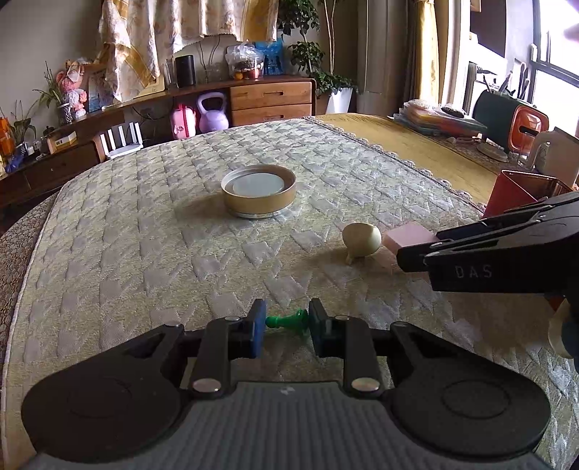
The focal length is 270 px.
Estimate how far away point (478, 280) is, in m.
0.093
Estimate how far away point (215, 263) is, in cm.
20.8
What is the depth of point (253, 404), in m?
0.054
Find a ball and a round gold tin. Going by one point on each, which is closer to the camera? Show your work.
Ball: at (361, 237), depth ≈ 19.8 cm
Round gold tin: at (259, 195), depth ≈ 25.0 cm
Compare the depths: 19.8 < 25.0
Closer to the camera: ball
